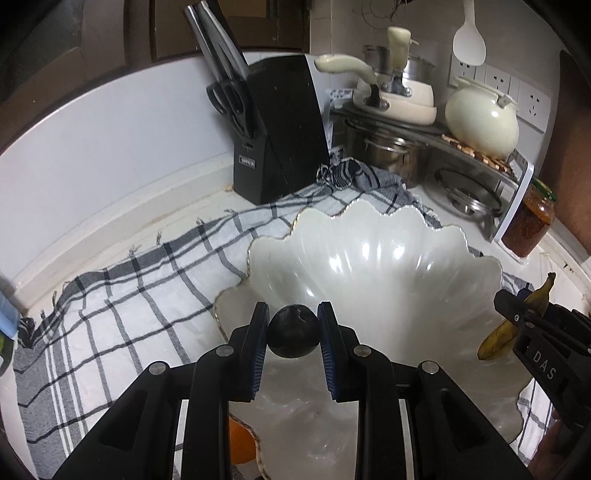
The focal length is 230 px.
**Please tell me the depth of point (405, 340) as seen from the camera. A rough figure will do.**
195 mm

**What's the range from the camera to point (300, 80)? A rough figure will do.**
250 mm

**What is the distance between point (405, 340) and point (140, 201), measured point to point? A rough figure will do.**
411 mm

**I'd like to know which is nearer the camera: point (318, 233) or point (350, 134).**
point (318, 233)

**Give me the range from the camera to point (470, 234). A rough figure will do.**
319 mm

